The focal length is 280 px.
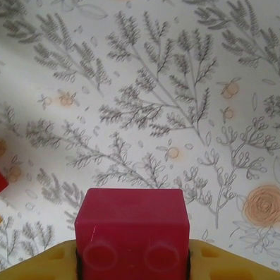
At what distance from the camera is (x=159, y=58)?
216mm

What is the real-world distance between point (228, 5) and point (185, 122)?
0.094m

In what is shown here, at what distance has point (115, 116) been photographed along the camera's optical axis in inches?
8.67

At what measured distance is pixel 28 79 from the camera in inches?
8.26

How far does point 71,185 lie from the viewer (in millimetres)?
226

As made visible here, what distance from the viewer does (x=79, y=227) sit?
0.243 feet

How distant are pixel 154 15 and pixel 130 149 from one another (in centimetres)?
10.4

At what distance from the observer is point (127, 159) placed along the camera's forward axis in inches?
8.93

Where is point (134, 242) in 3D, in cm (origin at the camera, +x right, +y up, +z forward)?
(-0.2, -2.8, 7.5)

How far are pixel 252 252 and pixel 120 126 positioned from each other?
6.55 inches

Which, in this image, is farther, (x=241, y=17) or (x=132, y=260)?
(x=241, y=17)

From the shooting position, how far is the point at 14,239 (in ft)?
0.756

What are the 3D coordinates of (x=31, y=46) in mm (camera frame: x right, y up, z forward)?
(-82, 71, 206)

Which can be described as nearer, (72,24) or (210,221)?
(72,24)

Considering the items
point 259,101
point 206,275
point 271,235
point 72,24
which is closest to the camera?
point 206,275

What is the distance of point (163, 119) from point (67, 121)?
7.7cm

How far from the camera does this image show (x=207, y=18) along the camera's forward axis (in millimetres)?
214

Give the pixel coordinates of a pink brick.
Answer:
(132, 242)
